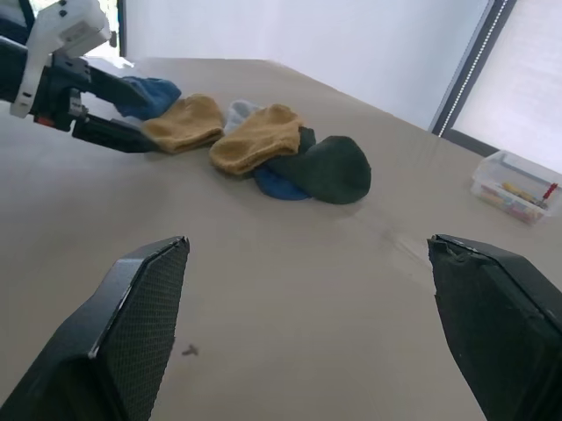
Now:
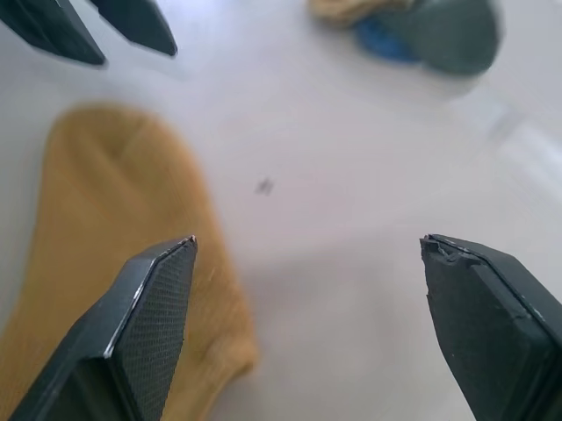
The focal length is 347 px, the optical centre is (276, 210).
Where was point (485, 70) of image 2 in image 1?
[362, 199]
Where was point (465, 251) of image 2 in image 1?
on the gripper
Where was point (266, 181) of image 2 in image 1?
[191, 343]
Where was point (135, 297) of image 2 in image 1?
on the gripper
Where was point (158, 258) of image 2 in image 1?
on the gripper
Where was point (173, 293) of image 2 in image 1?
on the gripper
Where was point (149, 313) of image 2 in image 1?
on the gripper
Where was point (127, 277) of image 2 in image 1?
on the gripper
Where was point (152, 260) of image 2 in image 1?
on the gripper
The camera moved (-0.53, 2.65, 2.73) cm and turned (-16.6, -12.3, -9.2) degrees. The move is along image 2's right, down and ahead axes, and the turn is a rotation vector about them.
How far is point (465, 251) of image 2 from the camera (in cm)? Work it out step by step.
In image 1: it moves with the camera, so can't triangulate
Estimated depth ≈ 8.1 cm
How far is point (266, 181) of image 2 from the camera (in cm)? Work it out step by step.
In image 1: (191, 343)
Lens distortion: small
Corrected for the turn = (191, 343) rotated by (16.6, 12.3, 9.2) degrees = (259, 226)
Disparity in y = 226 − 181 = 45 px
Pixels from centre = 226 − 210 = 16 px
Depth = (focal length × move down − pixels from centre × move ahead) ÷ disparity = (347 × 2.65 − 16 × 2.73) ÷ 45 = (919.55 − 43.68) ÷ 45 = 875.87 ÷ 45 = 19.5 cm
